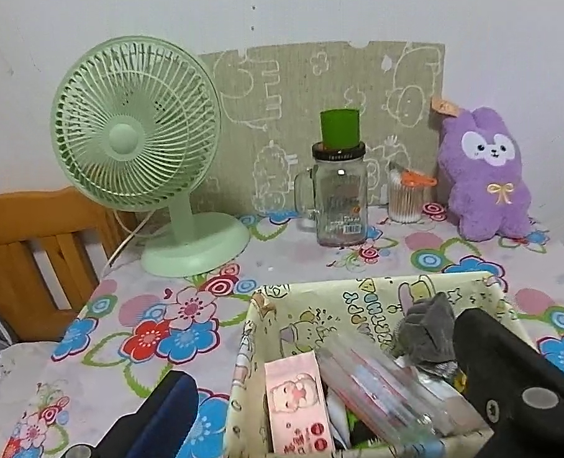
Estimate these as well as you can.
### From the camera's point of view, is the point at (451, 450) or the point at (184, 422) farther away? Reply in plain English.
Of the point at (184, 422) and the point at (451, 450), the camera is farther from the point at (451, 450).

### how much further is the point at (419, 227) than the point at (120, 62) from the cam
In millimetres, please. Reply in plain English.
The point at (419, 227) sits deeper in the scene than the point at (120, 62), by 199 millimetres.

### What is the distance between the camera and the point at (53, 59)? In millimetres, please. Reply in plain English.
The camera sees the point at (53, 59) at a depth of 553 millimetres.

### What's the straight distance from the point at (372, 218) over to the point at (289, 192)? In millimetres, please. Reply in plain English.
A string stretched from the point at (372, 218) to the point at (289, 192) would measure 150 millimetres.

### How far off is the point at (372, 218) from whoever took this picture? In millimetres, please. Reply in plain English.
From the lens, the point at (372, 218) is about 603 millimetres away.

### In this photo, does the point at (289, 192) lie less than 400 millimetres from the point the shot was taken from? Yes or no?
no

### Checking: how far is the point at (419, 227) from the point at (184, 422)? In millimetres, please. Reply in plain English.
The actual distance between the point at (419, 227) and the point at (184, 422) is close to 519 millimetres.

